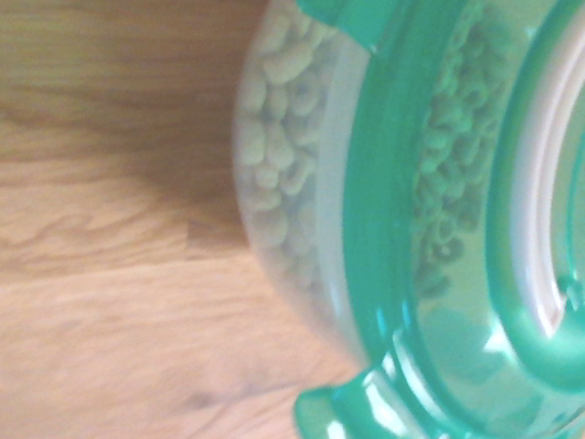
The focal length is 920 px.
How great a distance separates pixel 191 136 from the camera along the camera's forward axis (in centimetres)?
29.6

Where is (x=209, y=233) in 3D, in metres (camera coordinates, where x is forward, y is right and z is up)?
(0.310, -0.028, -0.005)

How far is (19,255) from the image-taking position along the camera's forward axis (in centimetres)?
26.5

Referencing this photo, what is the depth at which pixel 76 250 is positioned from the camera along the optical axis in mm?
277

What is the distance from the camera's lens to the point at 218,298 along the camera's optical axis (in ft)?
1.045

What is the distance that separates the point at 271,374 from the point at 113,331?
0.074 m

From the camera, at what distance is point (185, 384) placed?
0.317 metres

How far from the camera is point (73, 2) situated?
259 mm

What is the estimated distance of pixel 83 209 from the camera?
0.275 meters

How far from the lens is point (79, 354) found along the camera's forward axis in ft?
0.939

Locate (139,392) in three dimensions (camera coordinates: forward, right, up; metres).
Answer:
(0.305, -0.050, -0.056)

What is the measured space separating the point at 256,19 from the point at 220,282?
0.294 ft

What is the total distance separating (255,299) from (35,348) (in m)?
0.083

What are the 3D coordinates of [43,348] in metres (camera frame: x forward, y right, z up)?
(0.277, -0.073, -0.038)

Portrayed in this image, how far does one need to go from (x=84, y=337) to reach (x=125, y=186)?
0.048 m

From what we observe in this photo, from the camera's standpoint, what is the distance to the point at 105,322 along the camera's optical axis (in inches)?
11.40

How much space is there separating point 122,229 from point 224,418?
8.7 centimetres
